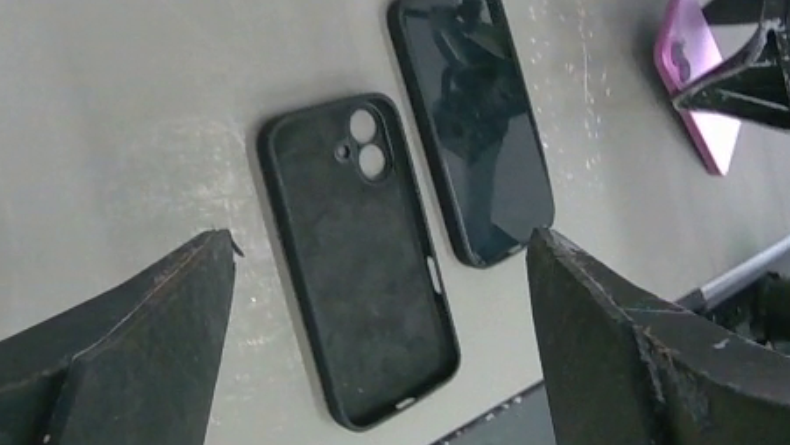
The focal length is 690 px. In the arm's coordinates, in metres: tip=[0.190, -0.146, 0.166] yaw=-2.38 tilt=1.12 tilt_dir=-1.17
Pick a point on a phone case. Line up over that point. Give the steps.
Phone case: pixel (354, 237)
Where the gripper would land: (154, 246)
Offset right in the picture: about 0.095 m
Offset up in the picture: about 0.005 m
Picture right, in the arm's axes = (cos(yaw), sin(yaw)) = (cos(-2.38), sin(-2.38)) = (-0.724, -0.690)
Picture up, in the arm's axes = (-sin(yaw), cos(yaw)) = (0.690, -0.724)
Move = offset right * picture right + offset up * picture up = 0.095 * (-0.724, -0.690) + 0.005 * (0.690, -0.724) = (-0.065, -0.069) m
Goal = tip + move = (0.190, -0.146) + (-0.065, -0.069) = (0.125, -0.215) m
Length of the move = sqrt((-0.065)^2 + (-0.069)^2) = 0.095 m
Already lined up (within 0.02 m)? 0.095 >= 0.02, so no
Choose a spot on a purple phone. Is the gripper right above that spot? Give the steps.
Purple phone: pixel (685, 51)
Where the gripper would land: (154, 246)
Offset right in the picture: about 0.347 m
Offset up in the picture: about 0.132 m
Picture right, in the arm's axes = (cos(yaw), sin(yaw)) = (cos(-2.38), sin(-2.38)) = (-0.724, -0.690)
Picture up, in the arm's axes = (-sin(yaw), cos(yaw)) = (0.690, -0.724)
Move = offset right * picture right + offset up * picture up = 0.347 * (-0.724, -0.690) + 0.132 * (0.690, -0.724) = (-0.160, -0.335) m
Goal = tip + move = (0.190, -0.146) + (-0.160, -0.335) = (0.030, -0.481) m
Length of the move = sqrt((-0.160)^2 + (-0.335)^2) = 0.371 m
Lined up (within 0.02 m)? 0.371 >= 0.02, so no
